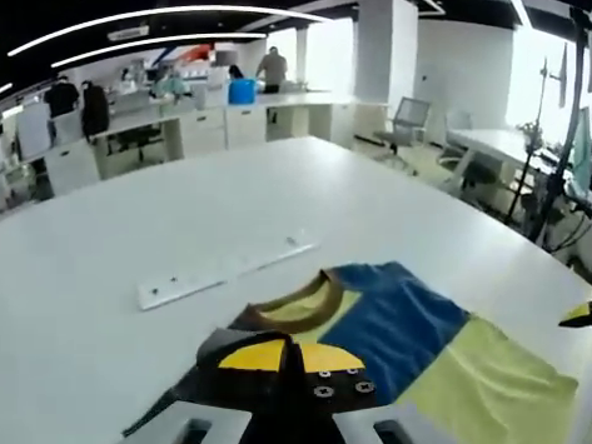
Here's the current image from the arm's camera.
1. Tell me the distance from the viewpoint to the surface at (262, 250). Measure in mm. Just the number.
423
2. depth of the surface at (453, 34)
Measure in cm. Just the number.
318.2
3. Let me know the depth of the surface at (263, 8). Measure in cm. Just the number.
444.3
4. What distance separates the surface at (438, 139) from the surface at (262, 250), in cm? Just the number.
496.7
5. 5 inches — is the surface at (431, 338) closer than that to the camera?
No.
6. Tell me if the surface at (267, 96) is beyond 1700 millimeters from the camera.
Yes.
